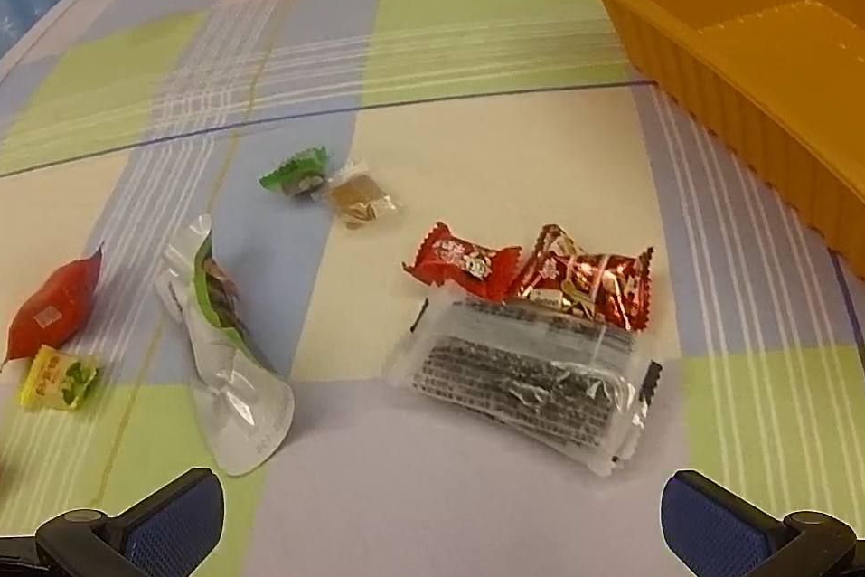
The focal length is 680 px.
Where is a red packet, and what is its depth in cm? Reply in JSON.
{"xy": [446, 257], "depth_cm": 25.8}
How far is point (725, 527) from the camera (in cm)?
10.5
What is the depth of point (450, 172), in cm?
31.4
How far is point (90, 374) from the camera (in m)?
0.27
